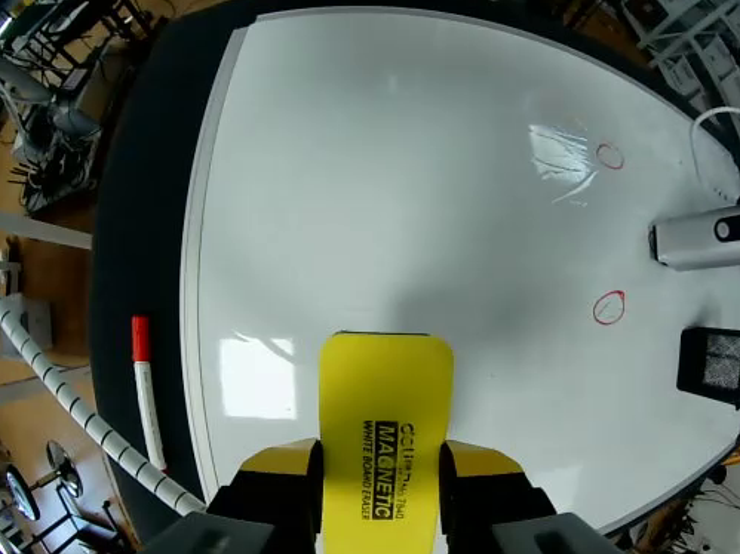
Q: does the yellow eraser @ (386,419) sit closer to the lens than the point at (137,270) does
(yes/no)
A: Yes.
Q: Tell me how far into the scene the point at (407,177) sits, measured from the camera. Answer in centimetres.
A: 22.2
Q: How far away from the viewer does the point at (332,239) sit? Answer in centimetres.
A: 21.6
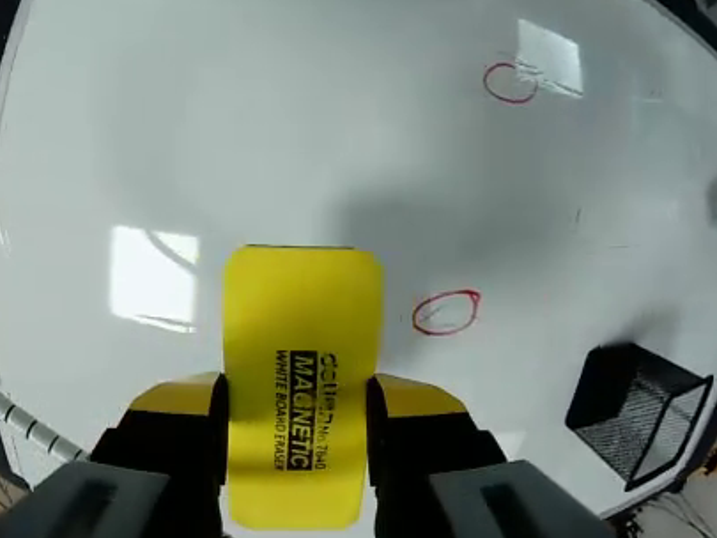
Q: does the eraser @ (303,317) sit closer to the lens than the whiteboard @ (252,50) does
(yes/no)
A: Yes.
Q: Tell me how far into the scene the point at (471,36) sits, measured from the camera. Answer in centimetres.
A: 20.3
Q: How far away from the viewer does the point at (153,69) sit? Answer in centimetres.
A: 18.0
